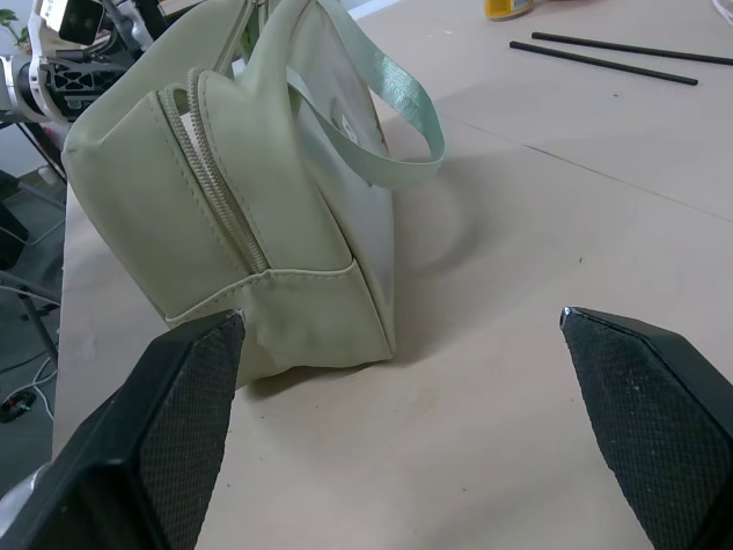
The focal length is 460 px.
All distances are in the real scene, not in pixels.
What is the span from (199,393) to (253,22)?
21.2 centimetres

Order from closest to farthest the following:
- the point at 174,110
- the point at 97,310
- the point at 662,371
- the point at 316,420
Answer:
the point at 662,371
the point at 174,110
the point at 316,420
the point at 97,310

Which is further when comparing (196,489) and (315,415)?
(315,415)

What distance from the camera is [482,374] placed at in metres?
0.215

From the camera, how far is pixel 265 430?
0.227m

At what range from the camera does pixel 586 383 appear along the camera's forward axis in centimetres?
9.3

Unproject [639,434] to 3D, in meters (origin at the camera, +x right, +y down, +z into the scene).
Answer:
(0.045, 0.026, 0.074)

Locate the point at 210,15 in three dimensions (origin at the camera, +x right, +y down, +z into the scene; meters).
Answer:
(-0.074, -0.123, 0.213)

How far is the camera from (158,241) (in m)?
0.186

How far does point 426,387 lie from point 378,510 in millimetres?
60

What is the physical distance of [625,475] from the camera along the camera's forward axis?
78 millimetres

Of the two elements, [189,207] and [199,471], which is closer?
[199,471]

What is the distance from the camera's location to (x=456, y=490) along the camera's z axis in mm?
176

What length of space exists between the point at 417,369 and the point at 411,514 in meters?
0.069

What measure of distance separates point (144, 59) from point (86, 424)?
188 millimetres

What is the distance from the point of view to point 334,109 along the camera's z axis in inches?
8.61

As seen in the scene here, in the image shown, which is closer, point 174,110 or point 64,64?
point 174,110

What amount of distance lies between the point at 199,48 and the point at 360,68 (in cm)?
9.8

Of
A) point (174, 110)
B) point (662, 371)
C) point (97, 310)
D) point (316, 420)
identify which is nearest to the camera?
point (662, 371)

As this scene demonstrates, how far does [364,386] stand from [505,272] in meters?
0.102

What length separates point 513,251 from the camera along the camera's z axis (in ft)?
0.880

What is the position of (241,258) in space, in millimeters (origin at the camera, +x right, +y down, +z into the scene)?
(-53, -7, 192)

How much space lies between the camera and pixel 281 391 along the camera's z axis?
0.790 feet
